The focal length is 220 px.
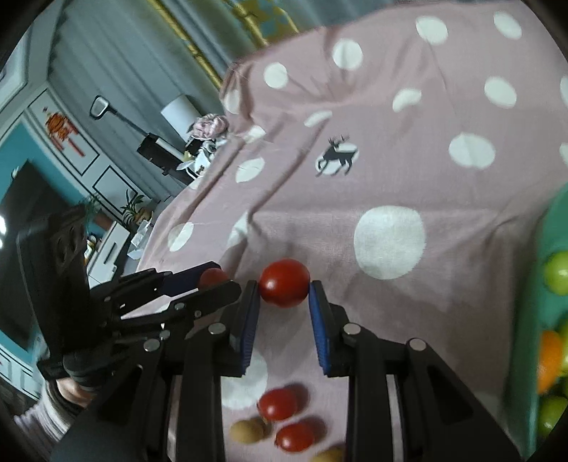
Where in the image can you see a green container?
(543,285)

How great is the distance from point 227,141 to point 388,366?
1.906 ft

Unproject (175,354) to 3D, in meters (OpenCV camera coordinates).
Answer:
(-0.041, 0.046, 0.066)

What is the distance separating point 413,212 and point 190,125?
0.80 metres

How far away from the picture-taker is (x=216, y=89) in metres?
0.98

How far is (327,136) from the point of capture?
0.36 m

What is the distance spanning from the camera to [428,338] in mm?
120

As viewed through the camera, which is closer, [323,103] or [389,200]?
[389,200]

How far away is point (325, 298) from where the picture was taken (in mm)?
100

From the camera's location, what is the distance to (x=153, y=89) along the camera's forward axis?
3.238 ft

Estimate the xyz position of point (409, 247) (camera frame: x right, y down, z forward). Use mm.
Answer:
(108, 14, 166)

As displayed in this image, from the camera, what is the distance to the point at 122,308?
0.14 meters

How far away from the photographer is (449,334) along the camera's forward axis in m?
0.11

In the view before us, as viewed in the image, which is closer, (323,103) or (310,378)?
(310,378)

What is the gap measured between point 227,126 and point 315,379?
2.399 feet

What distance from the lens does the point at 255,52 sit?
1.440 ft

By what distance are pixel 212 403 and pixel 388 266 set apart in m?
0.17

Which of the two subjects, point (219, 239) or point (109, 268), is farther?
point (109, 268)
